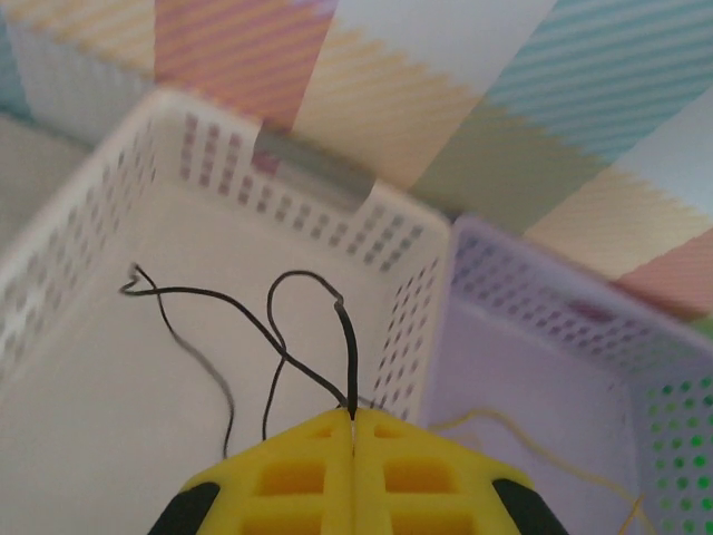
distance the spot at 182,207 to the white basket @ 100,268:
0.070 m.
measured distance the spot at 458,224 to the spot at 451,312:
0.092 m.
farther from lens, the spot at 654,492 or the white basket @ 100,268:
The spot at 654,492.
camera depth of the spot at 458,224:
0.295 m.
spatial distance the spot at 61,42 to the spot at 124,270:
0.139 m.
spatial distance the spot at 654,492 to the spot at 523,312:
0.169 m.
camera range to the spot at 451,312:
0.359 m.
estimated depth of the spot at 61,42:
0.257 m.
